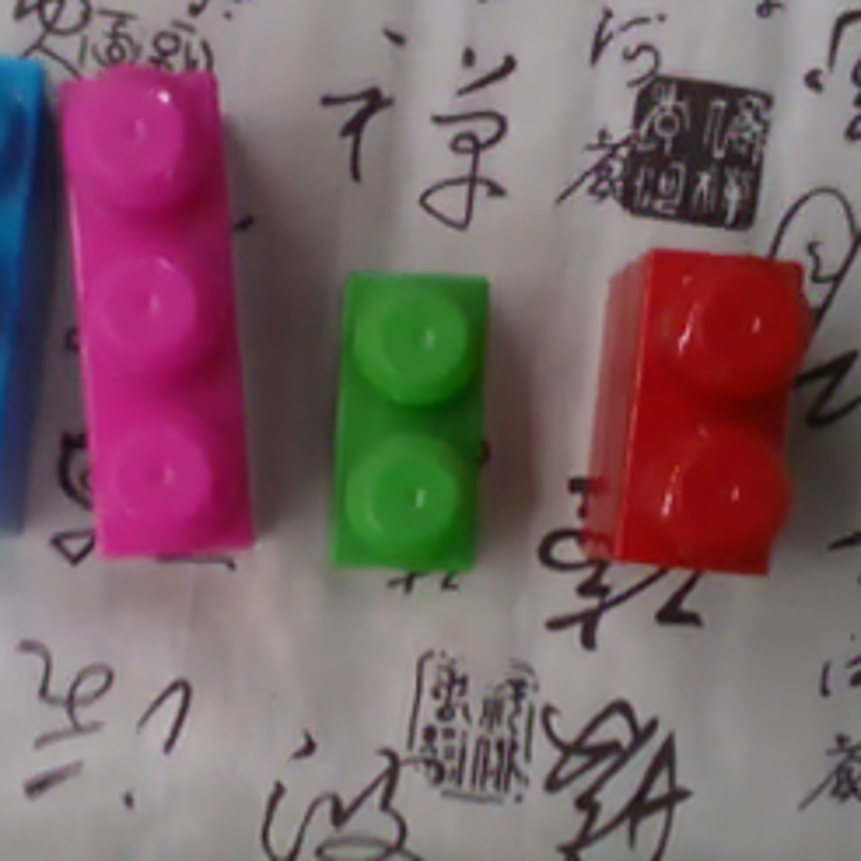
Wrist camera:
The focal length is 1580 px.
Input: how long is the thing, the pink brick at (145, 124)
Output: 9 centimeters
Input: 5 centimeters wide hole, the green block at (414, 316) pass or not
Output: Yes
Input: Is the breadth of the pink brick at (145, 124) smaller than 4 centimeters?
Output: Yes
Input: In this picture, how far from the camera is the pink brick at (145, 124)?
Output: 29 centimeters
Input: Please, the length of the green block at (414, 316)?
Output: 6 centimeters
Input: What depth does the camera see the green block at (414, 316) at?
Output: 31 centimeters
